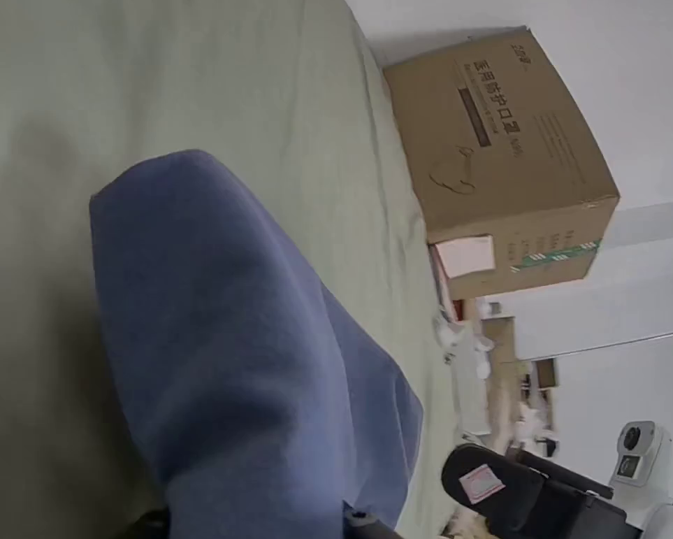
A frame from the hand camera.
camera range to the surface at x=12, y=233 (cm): 8.0
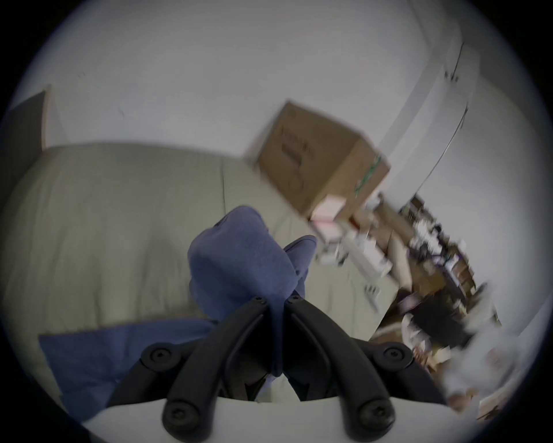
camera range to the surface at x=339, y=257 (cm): 73.2
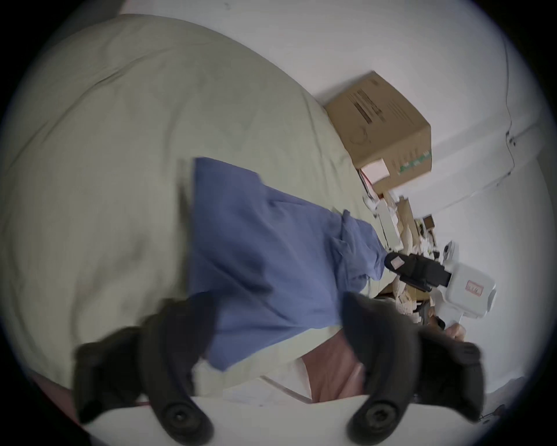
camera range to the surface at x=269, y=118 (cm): 29.8
